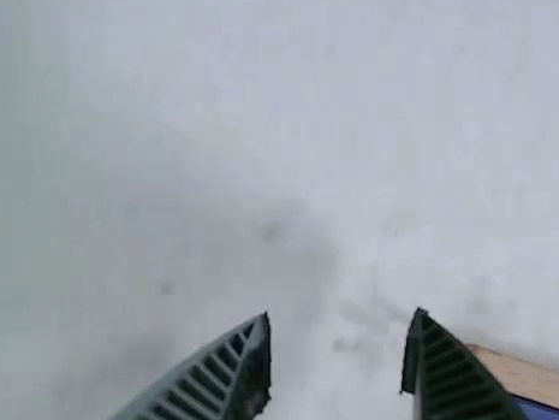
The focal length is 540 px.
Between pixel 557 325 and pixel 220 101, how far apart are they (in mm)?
114

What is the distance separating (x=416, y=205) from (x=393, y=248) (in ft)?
0.046

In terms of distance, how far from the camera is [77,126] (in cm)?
14.8

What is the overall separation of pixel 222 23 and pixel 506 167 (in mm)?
90

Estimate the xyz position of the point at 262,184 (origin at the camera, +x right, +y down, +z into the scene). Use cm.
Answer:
(-0.5, -0.7, 15.0)

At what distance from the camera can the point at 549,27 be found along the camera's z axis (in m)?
0.160

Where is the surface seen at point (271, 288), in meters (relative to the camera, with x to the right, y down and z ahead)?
(-0.002, 0.021, 0.147)

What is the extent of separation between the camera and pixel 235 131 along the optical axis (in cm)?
15.1

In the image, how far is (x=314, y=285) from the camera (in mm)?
148

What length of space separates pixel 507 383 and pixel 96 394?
0.352ft

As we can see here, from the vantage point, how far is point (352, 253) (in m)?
0.149

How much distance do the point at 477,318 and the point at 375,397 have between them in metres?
0.036

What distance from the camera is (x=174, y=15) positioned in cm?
15.3

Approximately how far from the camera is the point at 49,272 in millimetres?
144

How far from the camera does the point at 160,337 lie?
0.471 feet

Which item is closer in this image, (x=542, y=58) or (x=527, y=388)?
(x=527, y=388)

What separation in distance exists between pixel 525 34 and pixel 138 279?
0.428 ft

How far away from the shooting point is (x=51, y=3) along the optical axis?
15.1cm

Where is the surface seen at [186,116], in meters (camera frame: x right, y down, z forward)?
(-0.025, -0.025, 0.150)
